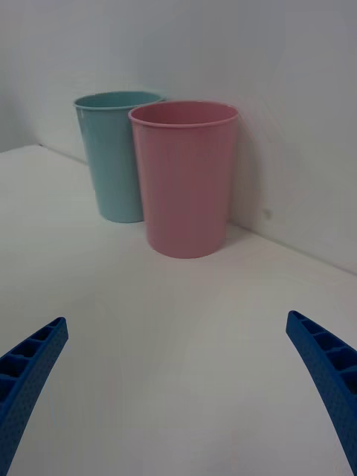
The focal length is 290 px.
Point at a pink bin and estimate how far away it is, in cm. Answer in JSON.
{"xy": [185, 164], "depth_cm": 40.3}
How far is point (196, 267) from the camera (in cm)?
48.0
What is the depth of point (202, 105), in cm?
48.7
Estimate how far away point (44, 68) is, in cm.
78.0
